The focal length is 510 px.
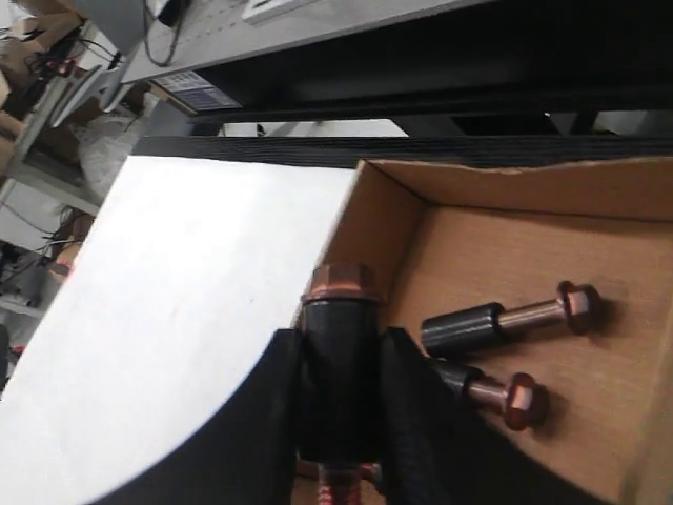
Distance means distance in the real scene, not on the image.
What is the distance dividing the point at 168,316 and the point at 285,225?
146 mm

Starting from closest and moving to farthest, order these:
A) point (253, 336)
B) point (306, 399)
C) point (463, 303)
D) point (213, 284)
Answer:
point (306, 399) → point (463, 303) → point (253, 336) → point (213, 284)

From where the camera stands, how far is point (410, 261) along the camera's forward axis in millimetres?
303

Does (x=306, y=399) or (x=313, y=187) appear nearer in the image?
(x=306, y=399)

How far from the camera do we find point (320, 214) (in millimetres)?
364

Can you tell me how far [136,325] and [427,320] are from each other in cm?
32.7

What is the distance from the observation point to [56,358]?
0.58 metres

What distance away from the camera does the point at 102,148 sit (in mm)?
2011

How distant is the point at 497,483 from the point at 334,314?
1.94 inches

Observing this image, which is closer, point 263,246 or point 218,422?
point 218,422

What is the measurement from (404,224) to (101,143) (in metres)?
2.00

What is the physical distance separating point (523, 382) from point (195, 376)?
0.829 ft

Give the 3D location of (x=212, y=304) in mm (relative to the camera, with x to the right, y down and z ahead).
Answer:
(-108, 60, 407)

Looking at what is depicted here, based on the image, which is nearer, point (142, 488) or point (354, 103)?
point (142, 488)

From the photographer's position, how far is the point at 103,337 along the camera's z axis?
20.43 inches

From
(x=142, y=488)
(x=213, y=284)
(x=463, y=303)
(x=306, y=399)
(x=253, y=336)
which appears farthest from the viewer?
(x=213, y=284)

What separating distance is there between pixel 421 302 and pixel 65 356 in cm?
45.8

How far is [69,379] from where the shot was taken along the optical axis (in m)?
0.53

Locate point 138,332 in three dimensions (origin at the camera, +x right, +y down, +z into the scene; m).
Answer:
(-0.193, 0.095, 0.471)

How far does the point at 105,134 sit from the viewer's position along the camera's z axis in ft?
6.61

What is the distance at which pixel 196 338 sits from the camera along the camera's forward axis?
401 millimetres

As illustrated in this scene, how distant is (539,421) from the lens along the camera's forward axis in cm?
21.0

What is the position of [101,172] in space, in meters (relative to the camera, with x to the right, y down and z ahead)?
(-0.967, -0.218, 2.018)
